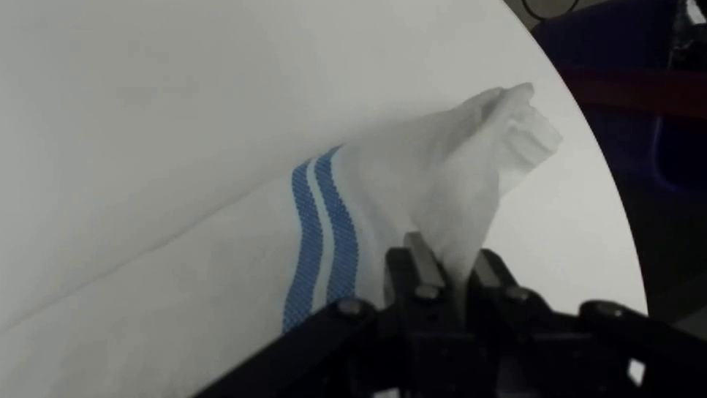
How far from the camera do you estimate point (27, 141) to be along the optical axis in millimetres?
250

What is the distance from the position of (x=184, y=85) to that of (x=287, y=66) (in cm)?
5.5

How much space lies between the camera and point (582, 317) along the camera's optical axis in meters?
0.127

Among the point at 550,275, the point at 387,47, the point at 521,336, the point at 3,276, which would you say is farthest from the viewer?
the point at 550,275

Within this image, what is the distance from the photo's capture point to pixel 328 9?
0.290m

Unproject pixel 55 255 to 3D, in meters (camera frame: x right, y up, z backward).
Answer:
(-0.148, -0.028, -0.261)

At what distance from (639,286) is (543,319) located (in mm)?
330

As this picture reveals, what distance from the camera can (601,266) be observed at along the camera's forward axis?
385 millimetres

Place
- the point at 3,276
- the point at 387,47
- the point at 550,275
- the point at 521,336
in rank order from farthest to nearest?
the point at 550,275 → the point at 387,47 → the point at 3,276 → the point at 521,336

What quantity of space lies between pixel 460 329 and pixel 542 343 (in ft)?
0.052

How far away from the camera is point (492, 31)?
0.328 meters

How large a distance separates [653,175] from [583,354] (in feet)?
2.905

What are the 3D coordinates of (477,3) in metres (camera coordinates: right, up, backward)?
(0.073, 0.115, -0.321)

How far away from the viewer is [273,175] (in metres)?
0.290

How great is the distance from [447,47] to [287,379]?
262mm

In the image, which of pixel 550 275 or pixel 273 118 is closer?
pixel 273 118

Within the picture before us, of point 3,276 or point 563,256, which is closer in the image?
point 3,276

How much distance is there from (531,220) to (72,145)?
27.7cm

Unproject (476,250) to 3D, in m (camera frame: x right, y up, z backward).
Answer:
(0.035, -0.015, -0.155)

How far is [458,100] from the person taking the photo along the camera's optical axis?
12.85 inches

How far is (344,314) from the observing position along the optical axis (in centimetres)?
11.7

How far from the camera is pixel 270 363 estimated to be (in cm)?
10.1

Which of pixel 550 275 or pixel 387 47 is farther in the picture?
pixel 550 275
